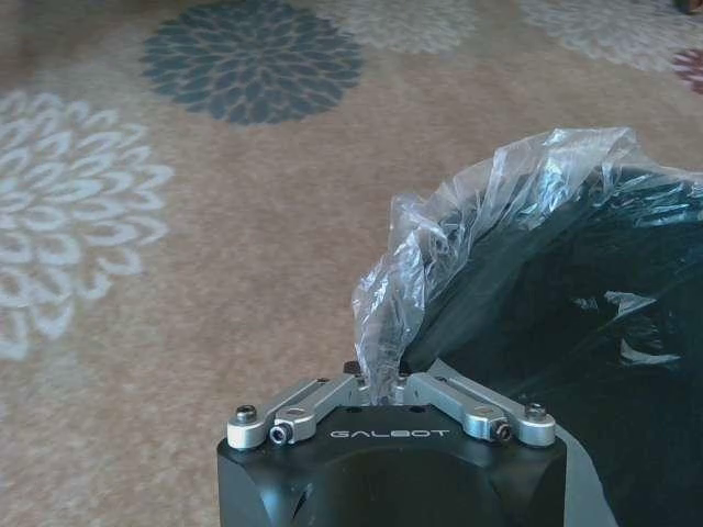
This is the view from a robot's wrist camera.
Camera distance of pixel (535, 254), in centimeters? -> Maybe 20.1 centimeters.
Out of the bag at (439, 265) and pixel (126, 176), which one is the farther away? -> My answer is pixel (126, 176).
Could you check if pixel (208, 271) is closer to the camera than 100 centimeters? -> yes
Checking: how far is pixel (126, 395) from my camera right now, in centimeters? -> 41.8 centimeters, roughly.
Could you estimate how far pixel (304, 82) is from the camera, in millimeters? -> It's 715 millimeters away.
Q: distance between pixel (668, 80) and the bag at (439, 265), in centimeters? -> The distance is about 95.0 centimeters.
